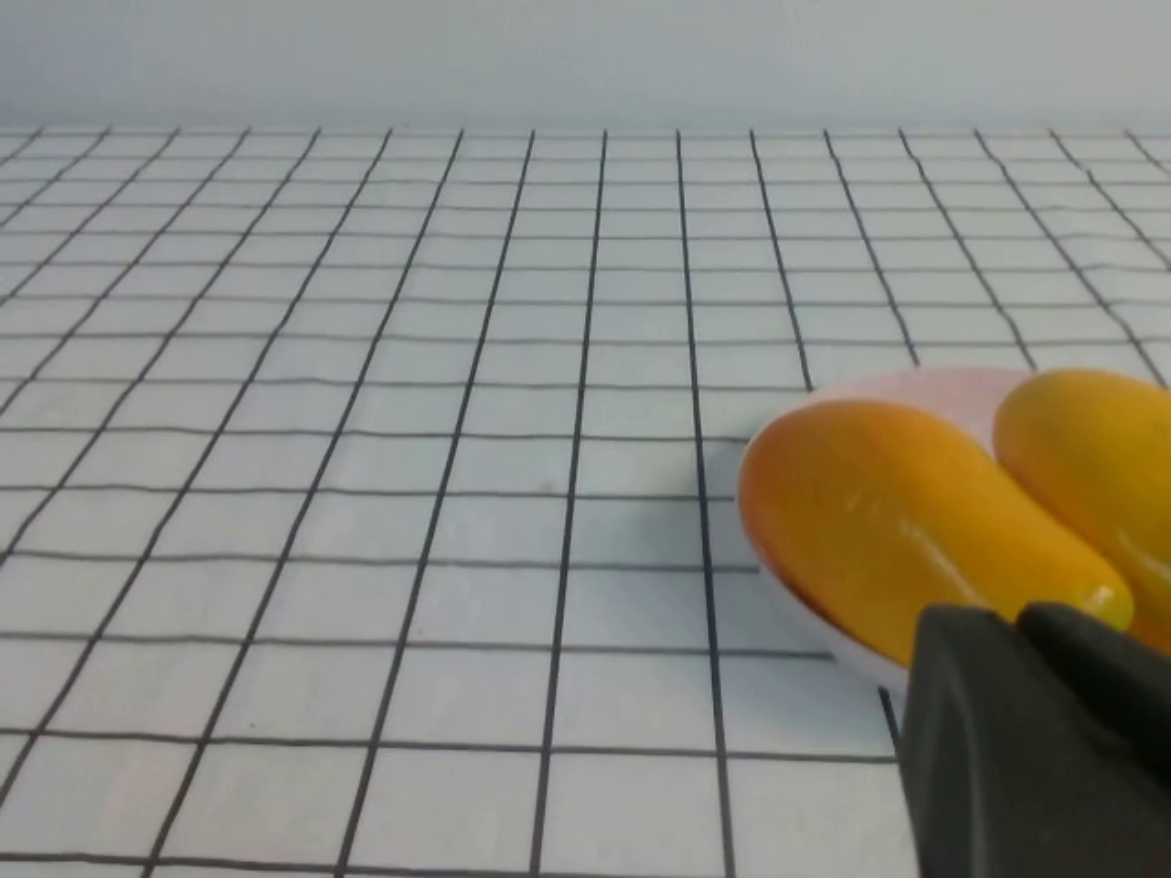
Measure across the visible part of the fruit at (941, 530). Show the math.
Real size ≈ 6.5 cm
Endpoints: (849, 633), (999, 468)
Size in the image = √((999 - 849)² + (633 - 468)²) = 223 px
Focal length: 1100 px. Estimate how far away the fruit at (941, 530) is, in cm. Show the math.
Distance = focal length · real size / size in the image = 1100 · 6.5 / 223 = 32.1 cm
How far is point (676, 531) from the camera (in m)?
0.398
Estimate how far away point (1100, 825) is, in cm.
7.4
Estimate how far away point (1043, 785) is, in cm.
7.9
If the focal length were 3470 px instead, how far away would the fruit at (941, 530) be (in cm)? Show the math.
Distance = focal length · real size / size in the image = 3470 · 6.5 / 223 = 101.1 cm
